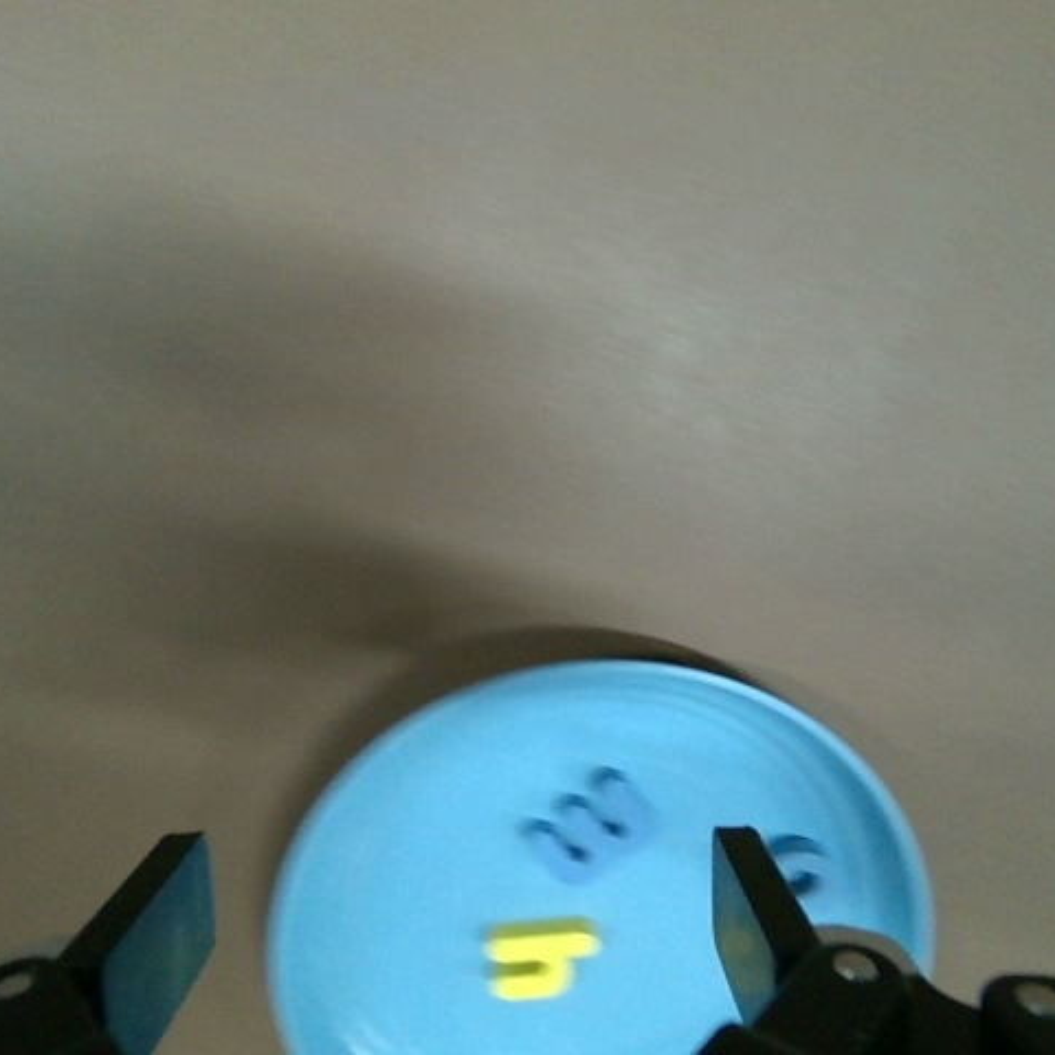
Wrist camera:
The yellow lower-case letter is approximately 3.3 centimetres in width.
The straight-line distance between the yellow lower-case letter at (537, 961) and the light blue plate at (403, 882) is 5.1 centimetres.
